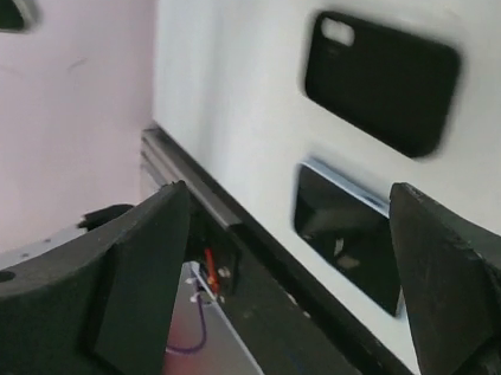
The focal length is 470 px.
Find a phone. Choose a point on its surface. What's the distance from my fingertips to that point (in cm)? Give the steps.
Where the fingertips would meet: pixel (289, 189), depth ~ 14.9 cm
Phone: pixel (386, 79), depth ~ 31.9 cm
Forward = object depth - fingertip depth = 31.9 - 14.9 = 17.0 cm
Right of the fingertips ~ 6.5 cm
Down from the fingertips ~ -5.6 cm
Straight-line distance = sqrt(forward**2 + right**2 + down**2) = sqrt(17.0**2 + 6.5**2 + (-5.6)**2) = 19.0 cm
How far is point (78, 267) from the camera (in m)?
0.08
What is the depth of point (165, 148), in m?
0.77
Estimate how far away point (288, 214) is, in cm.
45.7
